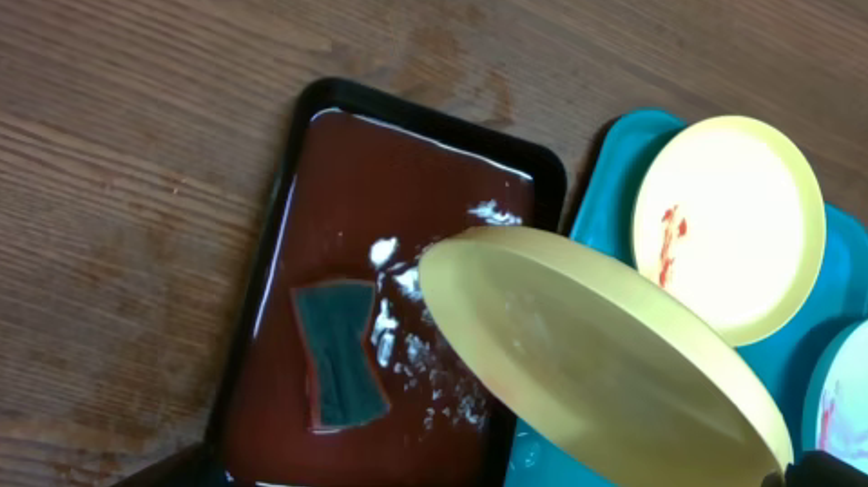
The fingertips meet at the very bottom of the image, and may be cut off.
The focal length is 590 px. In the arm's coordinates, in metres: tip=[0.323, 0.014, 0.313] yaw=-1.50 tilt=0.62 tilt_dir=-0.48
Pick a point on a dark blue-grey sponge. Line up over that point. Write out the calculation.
Dark blue-grey sponge: pixel (341, 357)
Spot straight below the gripper: (338, 345)
Gap right in the picture ≈ 0.002 m
Gap up in the picture ≈ -0.007 m
Picture right, in the arm's axes = (cos(yaw), sin(yaw)) = (cos(-1.50), sin(-1.50)) = (0.071, -0.997)
Picture up, in the arm's axes = (-sin(yaw), cos(yaw)) = (0.997, 0.071)
Move = gap right × picture right + gap up × picture up = 0.002 × (0.071, -0.997) + (-0.007) × (0.997, 0.071) = (-0.007, -0.002) m
Goal = tip + move = (0.323, 0.014) + (-0.007, -0.002) = (0.316, 0.012) m
Distance to move = √((-0.007)² + (-0.002)²) = 0.007 m
Lined up to begin with (within 0.02 m)? 0.007 < 0.02, so yes
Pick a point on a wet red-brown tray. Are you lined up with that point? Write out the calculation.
Wet red-brown tray: pixel (379, 176)
Spot straight below the gripper: (338, 345)
Gap right in the picture ≈ 0.024 m
Gap up in the picture ≈ 0.116 m
Picture right, in the arm's axes = (cos(yaw), sin(yaw)) = (cos(-1.50), sin(-1.50)) = (0.071, -0.997)
Picture up, in the arm's axes = (-sin(yaw), cos(yaw)) = (0.997, 0.071)
Move = gap right × picture right + gap up × picture up = 0.024 × (0.071, -0.997) + 0.116 × (0.997, 0.071) = (0.117, -0.016) m
Goal = tip + move = (0.323, 0.014) + (0.117, -0.016) = (0.440, -0.002) m
Distance to move = √(0.117² + (-0.016)²) = 0.118 m
Lined up (within 0.02 m)? 0.118 ≥ 0.02, so no
